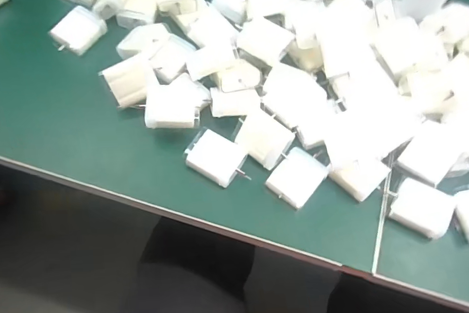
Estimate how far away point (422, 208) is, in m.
0.344
